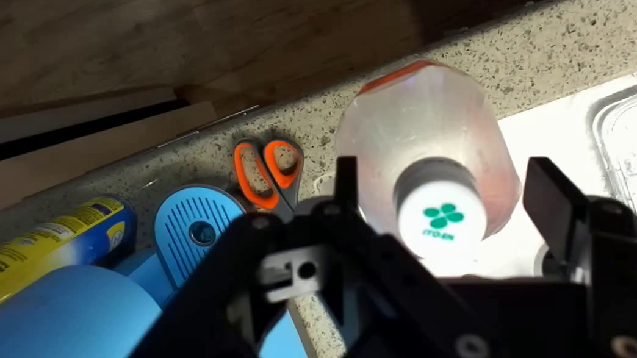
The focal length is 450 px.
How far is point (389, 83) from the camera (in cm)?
20.8
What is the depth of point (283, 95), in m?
1.280
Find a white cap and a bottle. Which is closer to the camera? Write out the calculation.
White cap: at (441, 210), depth: about 14.3 cm
Bottle: at (419, 133), depth: about 18.0 cm
Compare the depths: 14.3 < 18.0
Closer to the camera: white cap
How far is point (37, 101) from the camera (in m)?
1.324
